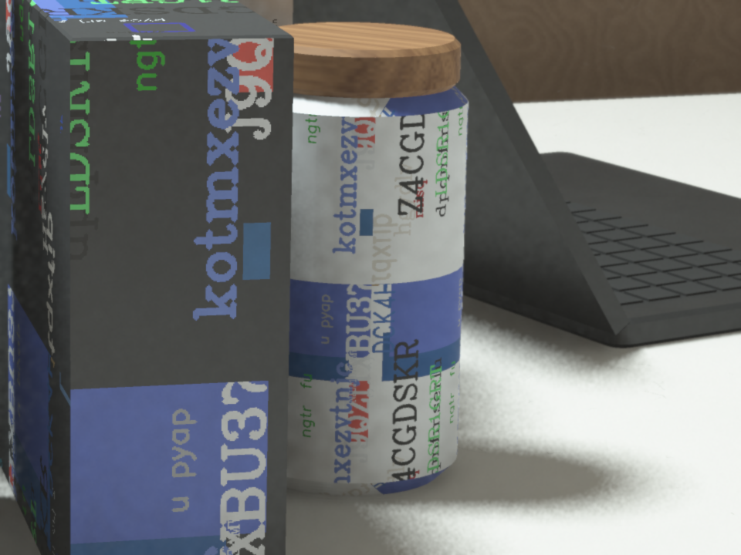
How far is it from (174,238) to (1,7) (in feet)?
0.49

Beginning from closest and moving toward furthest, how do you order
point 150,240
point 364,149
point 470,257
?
point 150,240 < point 364,149 < point 470,257

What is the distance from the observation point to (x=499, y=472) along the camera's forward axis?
3.061 feet

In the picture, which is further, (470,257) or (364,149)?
(470,257)

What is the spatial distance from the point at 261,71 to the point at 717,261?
0.47 metres

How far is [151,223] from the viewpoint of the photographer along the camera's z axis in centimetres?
76.4

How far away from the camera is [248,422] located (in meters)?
0.78

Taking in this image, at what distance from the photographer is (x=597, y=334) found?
110.2 cm

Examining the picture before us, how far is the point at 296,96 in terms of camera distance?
0.88 m

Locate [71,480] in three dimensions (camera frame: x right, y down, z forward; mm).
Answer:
(-82, 56, 775)

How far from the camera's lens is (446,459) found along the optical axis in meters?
0.92

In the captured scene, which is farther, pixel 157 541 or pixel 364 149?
pixel 364 149

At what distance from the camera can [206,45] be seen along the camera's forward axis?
757 millimetres

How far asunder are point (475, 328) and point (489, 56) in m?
0.63

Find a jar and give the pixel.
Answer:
(375,257)

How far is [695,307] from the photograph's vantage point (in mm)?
1116

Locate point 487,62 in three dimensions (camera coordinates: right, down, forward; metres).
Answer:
(0.043, -0.078, 1.030)

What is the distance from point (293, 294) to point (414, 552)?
0.09m
